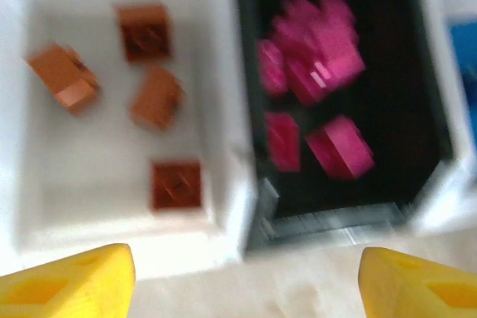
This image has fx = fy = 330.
If the robot finishes with the pink brick at (339, 146) and moves on to the orange-brown lego at (145, 24), is its sideways motion in the image to the left or right?
Left

If someone at the camera is told to take the rightmost of the two, which do they pick, the pink brick at (339, 146) or the orange-brown brick at (156, 103)?
The pink brick

